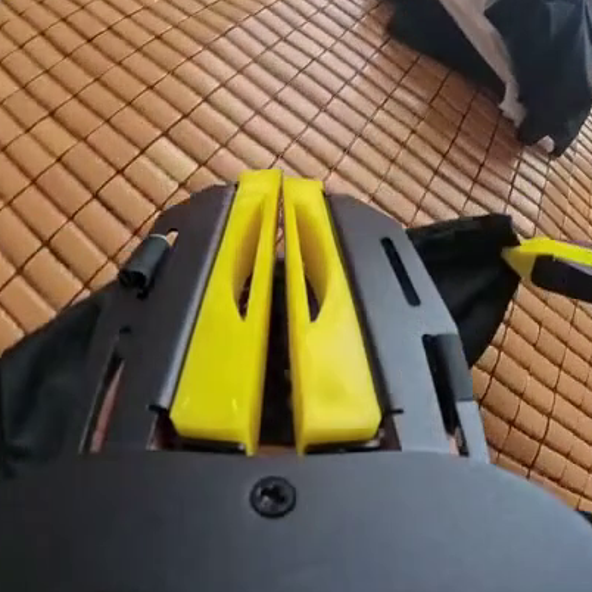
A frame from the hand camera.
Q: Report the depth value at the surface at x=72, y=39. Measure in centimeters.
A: About 29.5 cm.
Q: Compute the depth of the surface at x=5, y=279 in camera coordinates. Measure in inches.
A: About 9.6 in.
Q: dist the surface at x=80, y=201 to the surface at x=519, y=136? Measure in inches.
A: About 18.4 in.
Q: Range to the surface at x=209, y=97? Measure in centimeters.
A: About 32.8 cm.
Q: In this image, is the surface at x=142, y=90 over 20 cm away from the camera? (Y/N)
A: Y.
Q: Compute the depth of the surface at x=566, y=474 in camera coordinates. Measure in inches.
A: About 13.7 in.
